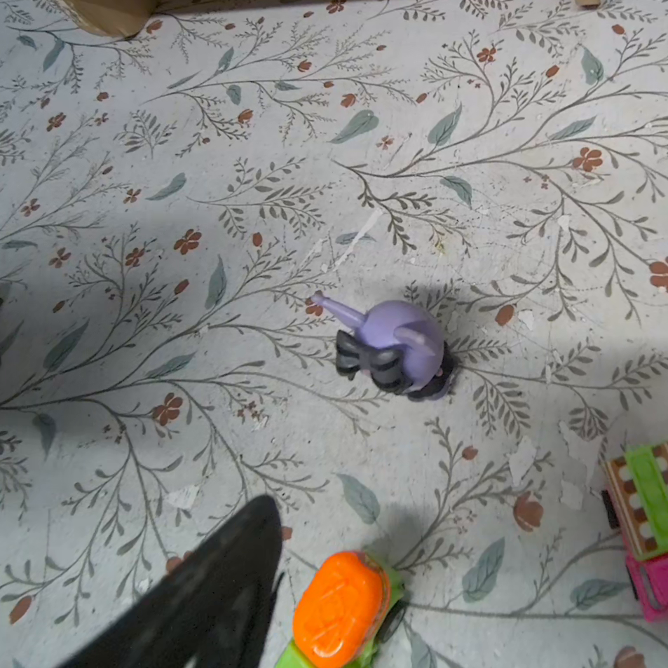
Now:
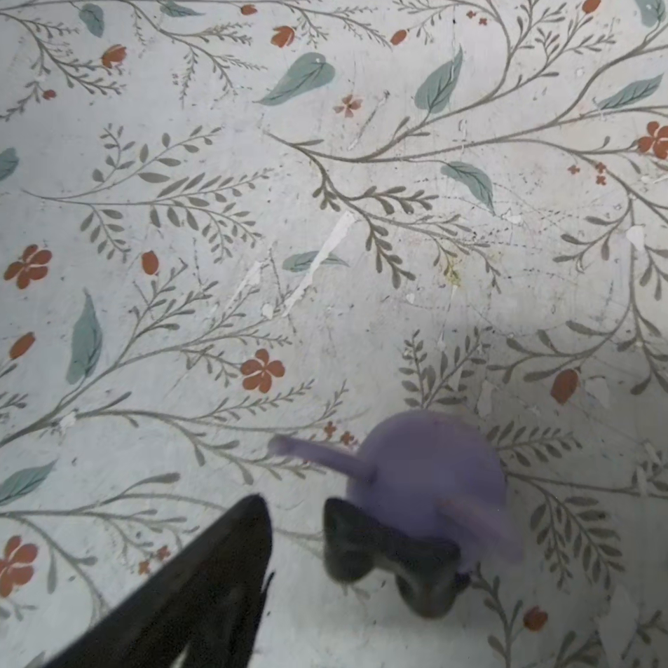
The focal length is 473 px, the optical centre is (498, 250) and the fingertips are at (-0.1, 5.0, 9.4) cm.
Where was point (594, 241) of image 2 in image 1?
[535, 225]
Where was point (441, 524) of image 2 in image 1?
[396, 340]
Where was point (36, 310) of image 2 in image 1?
[190, 267]
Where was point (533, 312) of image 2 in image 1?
[489, 269]
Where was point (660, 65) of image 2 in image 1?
[595, 110]
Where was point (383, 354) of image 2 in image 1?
[392, 294]
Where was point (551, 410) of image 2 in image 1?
[494, 329]
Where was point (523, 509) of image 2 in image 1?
[470, 388]
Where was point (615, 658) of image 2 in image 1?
[517, 478]
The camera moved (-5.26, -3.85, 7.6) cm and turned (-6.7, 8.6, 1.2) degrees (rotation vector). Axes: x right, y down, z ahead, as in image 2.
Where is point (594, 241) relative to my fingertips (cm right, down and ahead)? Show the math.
Match in image 1: (535, 225)
Lens distortion: small
Corrected for the turn = (535, 225) rotated by (6.7, -8.6, -1.2) degrees = (463, 169)
Disparity in x = 463 - 594 = -131 px
Pixels from centre = 463 - 498 = -35 px
Depth = (focal length * move right - pixels from centre * move ahead) / disparity = (473 * (-5.26) - (-35) * 7.6) / (-131) = (-2487.98 - (-266)) / (-131) = -2221.98 / (-131) = 17.0 cm
Right of the camera = (x - centre x) * depth / focal length = (594 - 498) * 17.0 / 473 = 3.5 cm
Down from the camera = (y - centre y) * depth / focal length = (241 - 250) * 17.0 / 473 = -0.3 cm
From the fingertips = (right, down, depth) - fingertips = (3.5, -0.3, 17.0) - (-0.1, 5.0, 9.4) = (3.6, -5.3, 7.6) cm
Between the fingers? no
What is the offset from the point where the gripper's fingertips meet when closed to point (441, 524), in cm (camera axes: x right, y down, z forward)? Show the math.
Match in image 1: (396, 340)
Lens distortion: small
Corrected for the turn = (396, 340) rotated by (6.7, -8.6, -1.2) degrees = (322, 289)
Disparity in y = 289 - 524 = -235 px
Pixels from centre = 289 - 250 = 39 px
Depth = (focal length * move down - pixels from centre * move ahead) / disparity = (473 * (-3.85) - 39 * 7.6) / (-235) = (-1821.05 - 296.4) / (-235) = -2117.45 / (-235) = 9.0 cm
Right of the camera ≈ -1.1 cm
Down from the camera ≈ 4.9 cm
From the fingertips = (right, down, depth) - fingertips = (-1.1, 4.9, 9.0) - (-0.1, 5.0, 9.4) = (-1.0, -0.1, -0.4) cm
Between the fingers? yes
